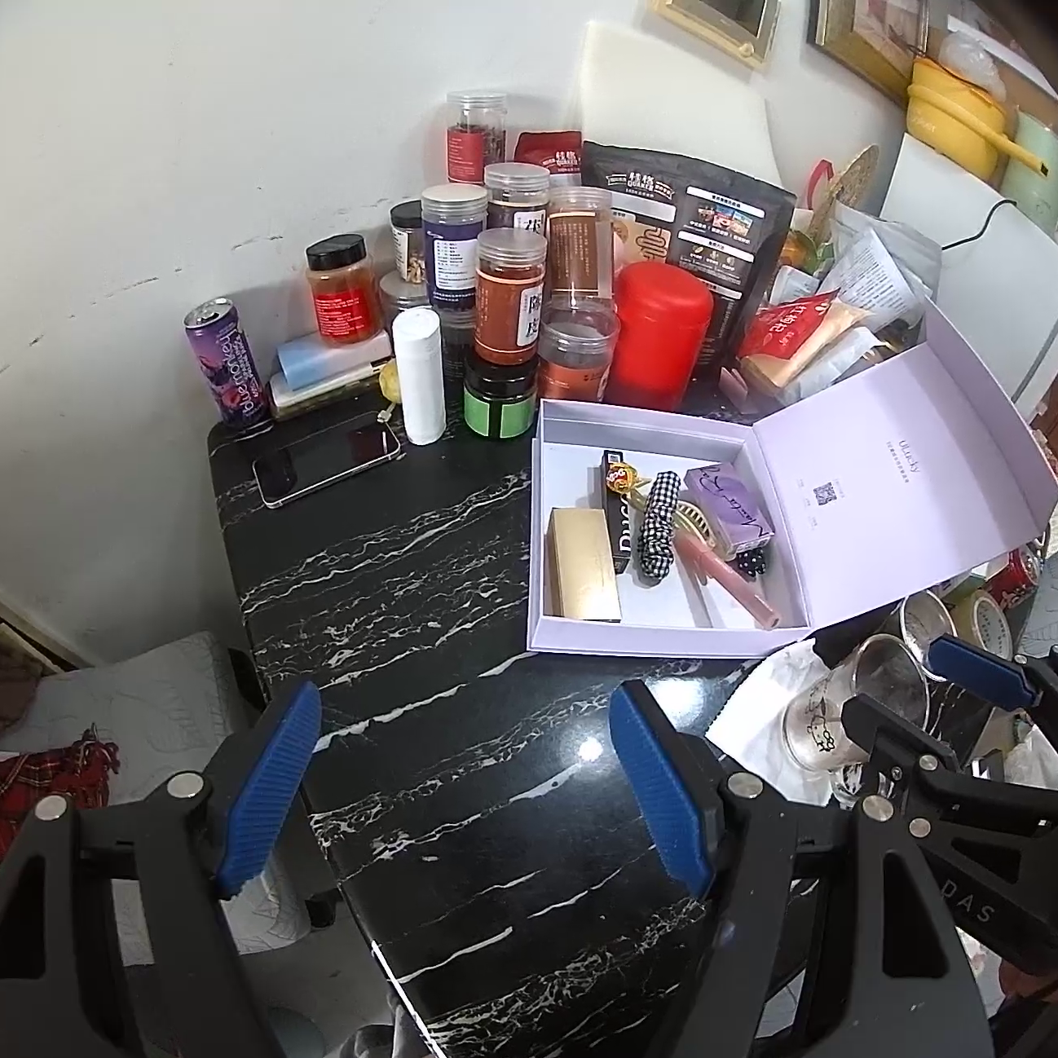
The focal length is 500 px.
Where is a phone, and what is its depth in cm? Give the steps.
Location: (360, 443)
Endpoints: (258, 486), (391, 430)
Size in the image = sqrt((391 - 258)**2 + (486 - 430)**2) = 144 px
Actual size ~ 14.5 cm
Depth = focal length * actual size / size in the image = 500 * 14.5 / 144 = 50.3 cm
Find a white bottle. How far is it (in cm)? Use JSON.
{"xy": [419, 354], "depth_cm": 39.7}
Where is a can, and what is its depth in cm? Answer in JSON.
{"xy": [219, 344], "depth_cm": 41.7}
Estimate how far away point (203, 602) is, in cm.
76.8
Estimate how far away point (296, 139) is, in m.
0.329
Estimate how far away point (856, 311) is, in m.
0.398
